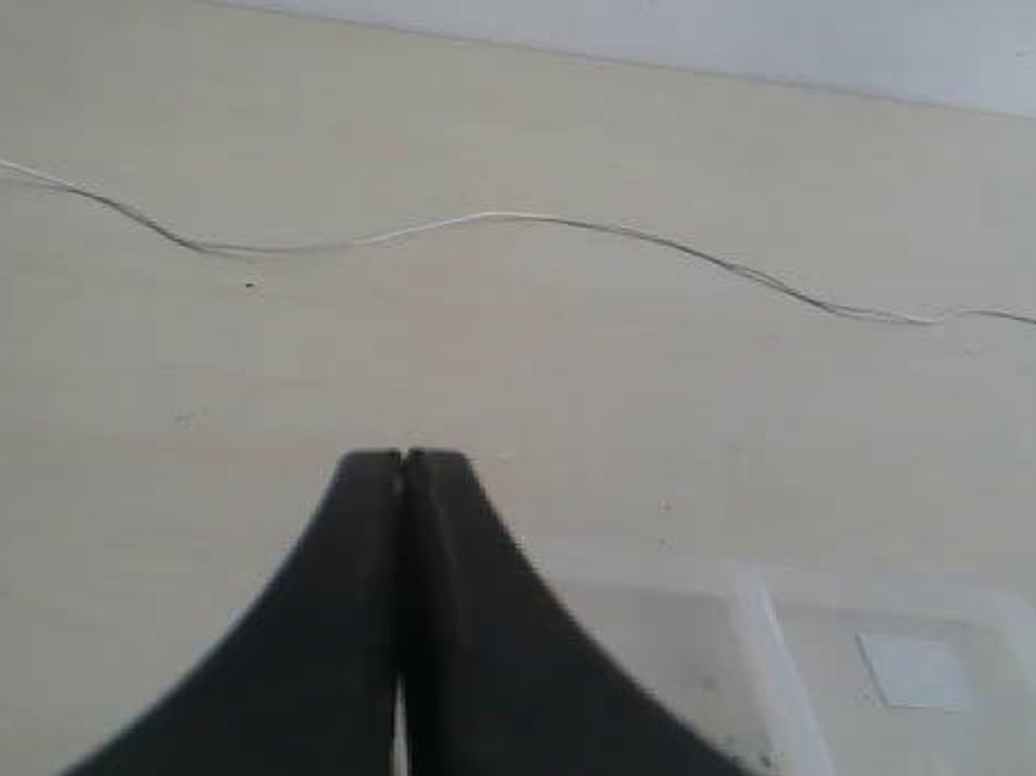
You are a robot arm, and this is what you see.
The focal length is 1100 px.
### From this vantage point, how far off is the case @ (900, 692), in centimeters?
33.4

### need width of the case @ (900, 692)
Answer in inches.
1.2

